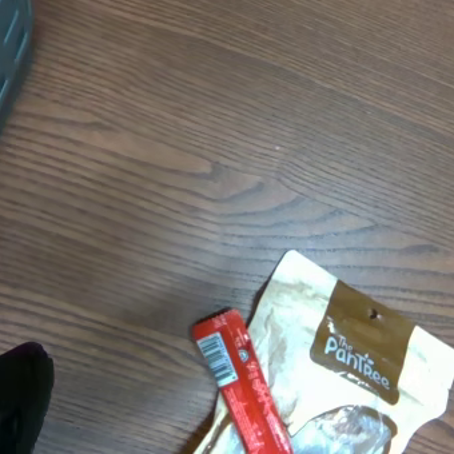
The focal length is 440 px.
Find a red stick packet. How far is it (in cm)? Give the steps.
Position in the image: (220, 333)
Edge pixels: (224, 397), (263, 379)
Apparent span = √((263 - 224)² + (397 - 379)²) = 43 px
True span ≈ 2.7 cm
Depth = focal length · true span / apparent span = 440 · 2.7 / 43 = 27.6 cm
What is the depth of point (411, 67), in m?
0.354
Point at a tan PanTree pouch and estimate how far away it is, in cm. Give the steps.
Position in the image: (359, 371)
Edge pixels: (250, 324), (419, 426)
Apparent span = √((419 - 250)² + (426 - 324)²) = 197 px
True span ≈ 13.8 cm
Depth = focal length · true span / apparent span = 440 · 13.8 / 197 = 30.8 cm
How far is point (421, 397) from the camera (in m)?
0.302
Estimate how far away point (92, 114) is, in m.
0.297
